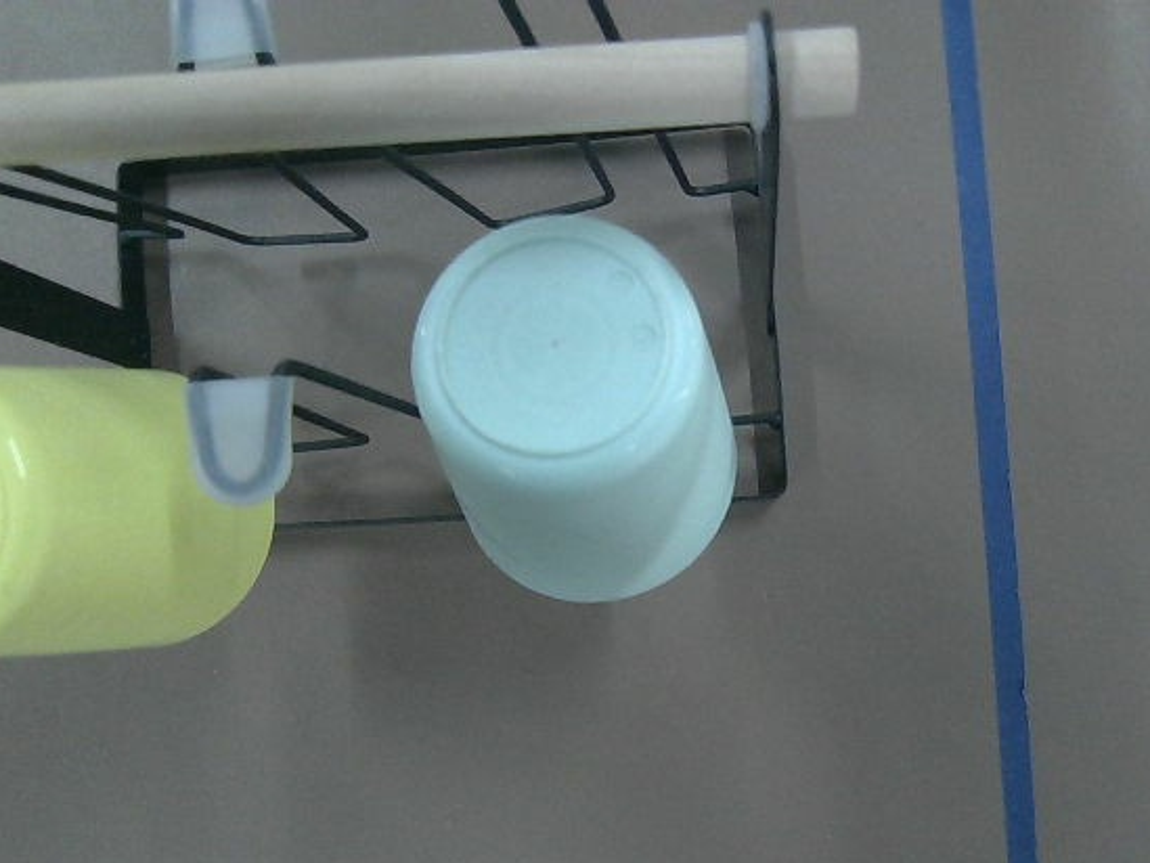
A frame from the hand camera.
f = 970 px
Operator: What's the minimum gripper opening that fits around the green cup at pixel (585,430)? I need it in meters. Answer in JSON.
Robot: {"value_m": 0.06}
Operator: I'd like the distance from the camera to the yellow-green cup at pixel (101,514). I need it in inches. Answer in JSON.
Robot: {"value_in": 8}
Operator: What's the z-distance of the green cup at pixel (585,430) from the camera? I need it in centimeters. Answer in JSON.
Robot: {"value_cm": 19}
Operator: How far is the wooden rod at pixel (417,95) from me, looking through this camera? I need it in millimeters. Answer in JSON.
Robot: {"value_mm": 172}
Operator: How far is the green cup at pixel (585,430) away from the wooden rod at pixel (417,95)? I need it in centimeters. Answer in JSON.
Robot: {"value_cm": 7}
